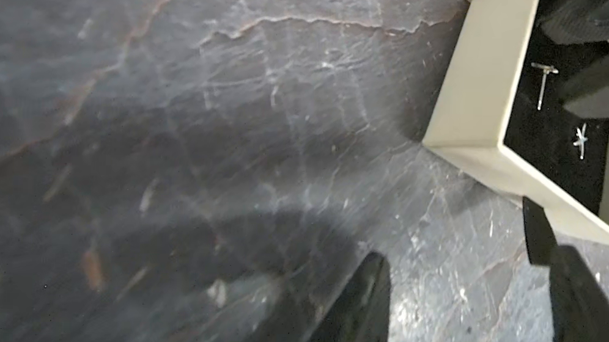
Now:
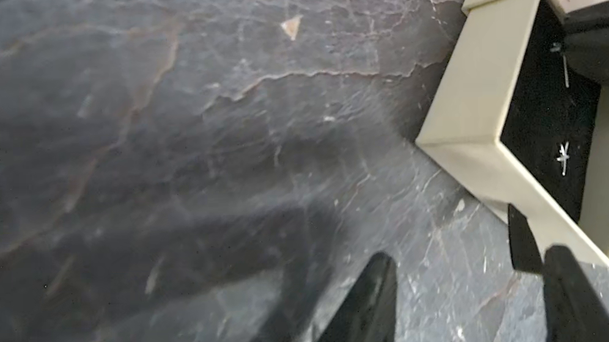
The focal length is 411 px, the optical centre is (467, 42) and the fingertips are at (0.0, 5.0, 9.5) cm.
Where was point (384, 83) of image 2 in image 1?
[387, 36]
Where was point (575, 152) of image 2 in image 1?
[594, 133]
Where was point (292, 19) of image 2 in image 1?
out of view
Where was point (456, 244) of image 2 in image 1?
[460, 204]
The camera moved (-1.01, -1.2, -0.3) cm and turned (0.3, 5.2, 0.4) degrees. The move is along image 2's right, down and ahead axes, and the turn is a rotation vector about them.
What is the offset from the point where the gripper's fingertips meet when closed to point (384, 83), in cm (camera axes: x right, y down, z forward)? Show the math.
In image 1: (387, 36)
Lens distortion: small
With the camera's turn undone = (387, 36) rotated by (-0.3, -5.2, -0.4) degrees = (347, 39)
Parallax in y = 39 - 83 = -44 px
Pixels from centre = 39 - 42 = -3 px
Depth = (focal length * move down - pixels from centre * move ahead) / parallax = (411 * (-1.2) - (-3) * (-0.3)) / (-44) = (-493.2 - 0.9) / (-44) = -494.1 / (-44) = 11.2 cm
Right of the camera = (x - centre x) * depth / focal length = (384 - 467) * 11.2 / 411 = -2.3 cm
Down from the camera = (y - centre y) * depth / focal length = (83 - 42) * 11.2 / 411 = 1.1 cm
Offset = (right, down, depth) - fingertips = (-2.3, 1.1, 11.2) - (0.0, 5.0, 9.5) = (-2.3, -3.9, 1.7) cm
Between the fingers? no
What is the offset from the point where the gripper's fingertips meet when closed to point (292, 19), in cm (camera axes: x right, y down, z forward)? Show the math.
In image 1: out of view, so can't triangulate
Depth: about 10.3 cm
Right of the camera = (x - centre x) * depth / focal length = (292 - 467) * 10.3 / 411 = -4.4 cm
Down from the camera = (y - centre y) * depth / focal length = (19 - 42) * 10.3 / 411 = -0.6 cm
Offset = (right, down, depth) - fingertips = (-4.4, -0.6, 10.3) - (0.0, 5.0, 9.5) = (-4.4, -5.6, 0.8) cm
Between the fingers? no
